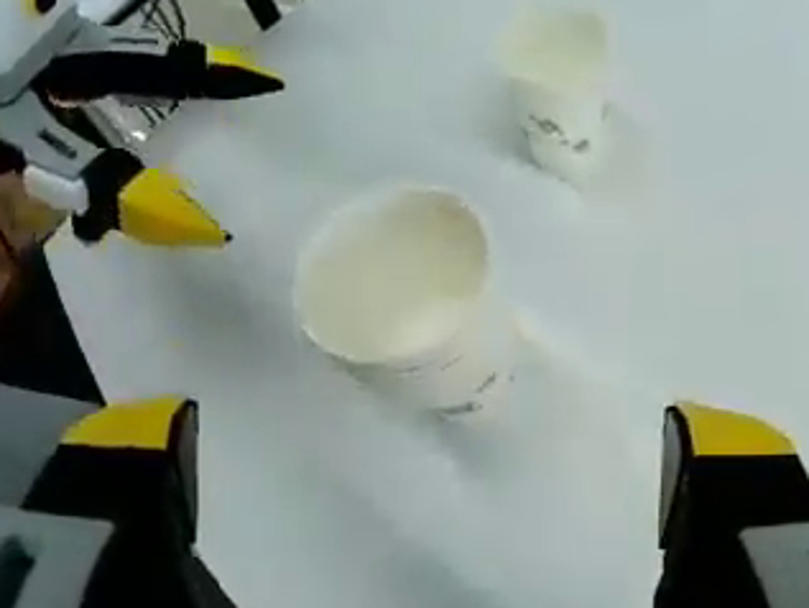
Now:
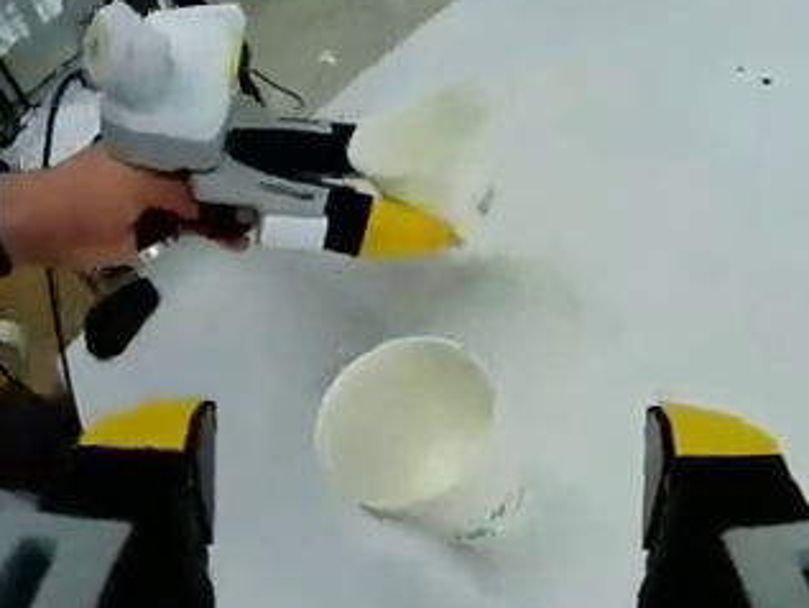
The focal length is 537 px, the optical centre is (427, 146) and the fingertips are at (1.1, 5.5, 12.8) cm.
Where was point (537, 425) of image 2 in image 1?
[533, 306]
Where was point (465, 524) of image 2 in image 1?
[451, 396]
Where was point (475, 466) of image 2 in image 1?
[465, 325]
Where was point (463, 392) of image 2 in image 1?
[455, 242]
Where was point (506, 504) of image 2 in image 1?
[497, 375]
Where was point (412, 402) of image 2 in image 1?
[400, 250]
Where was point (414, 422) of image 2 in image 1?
[401, 273]
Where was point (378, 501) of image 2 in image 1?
[354, 354]
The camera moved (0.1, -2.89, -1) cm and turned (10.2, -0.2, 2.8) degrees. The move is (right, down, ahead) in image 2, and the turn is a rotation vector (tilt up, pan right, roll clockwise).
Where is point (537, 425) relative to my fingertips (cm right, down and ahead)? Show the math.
Match in image 1: (533, 306)
Lens distortion: too large to triangulate
Estimated depth ≈ 26.8 cm
Right of the camera ≈ 6.1 cm
Down from the camera ≈ 15.6 cm
From the fingertips = (right, down, depth) - fingertips = (6.1, 15.6, 26.8) - (1.1, 5.5, 12.8) = (5.0, 10.1, 14.0) cm
Between the fingers? no
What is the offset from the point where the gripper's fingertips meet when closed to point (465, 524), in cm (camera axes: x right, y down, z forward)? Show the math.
Match in image 1: (451, 396)
Lens distortion: too large to triangulate
Estimated depth ≈ 18.9 cm
Right of the camera ≈ 1.6 cm
Down from the camera ≈ 16.2 cm
From the fingertips = (right, down, depth) - fingertips = (1.6, 16.2, 18.9) - (1.1, 5.5, 12.8) = (0.5, 10.7, 6.1) cm
Between the fingers? no
